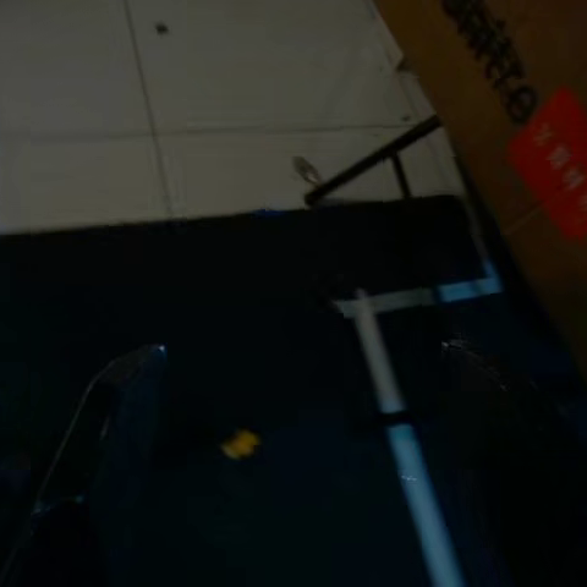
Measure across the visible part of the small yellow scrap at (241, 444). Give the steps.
Actual size: about 4.9 cm
Edges: (228, 458), (253, 432)
Size in the image = sqrt((253 - 228)^2 + (458 - 432)^2) = 36 px
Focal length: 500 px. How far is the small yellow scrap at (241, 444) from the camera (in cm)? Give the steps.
Distance = focal length * actual size / size in the image = 500 * 4.9 / 36 = 68.1 cm
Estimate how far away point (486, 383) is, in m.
0.089
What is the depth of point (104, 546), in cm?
6.7
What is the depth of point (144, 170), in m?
0.918
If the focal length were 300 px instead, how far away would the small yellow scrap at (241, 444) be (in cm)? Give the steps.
Distance = focal length * actual size / size in the image = 300 * 4.9 / 36 = 40.8 cm
